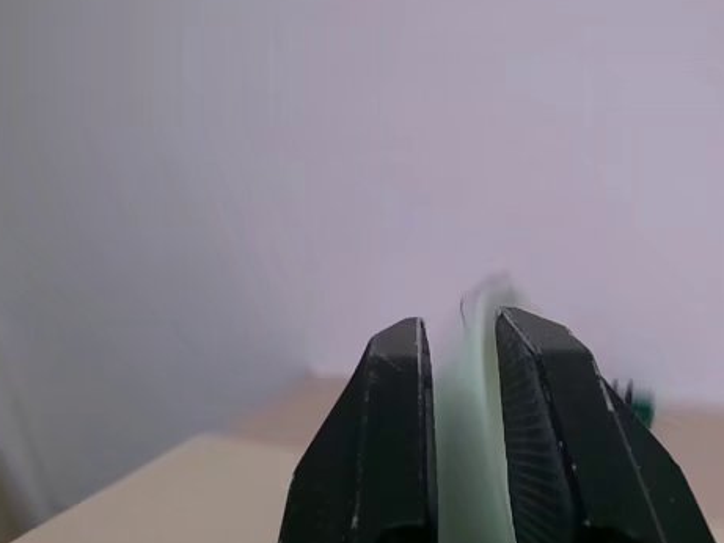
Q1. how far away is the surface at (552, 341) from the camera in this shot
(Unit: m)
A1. 0.077 meters

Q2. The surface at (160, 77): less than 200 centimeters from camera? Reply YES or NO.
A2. YES

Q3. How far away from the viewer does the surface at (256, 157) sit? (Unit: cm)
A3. 82.7 centimeters

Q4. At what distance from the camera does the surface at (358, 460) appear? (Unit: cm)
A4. 6.3 centimeters

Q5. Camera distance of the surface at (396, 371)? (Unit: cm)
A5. 7.4 centimeters

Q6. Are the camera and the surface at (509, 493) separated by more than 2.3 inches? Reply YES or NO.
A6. YES

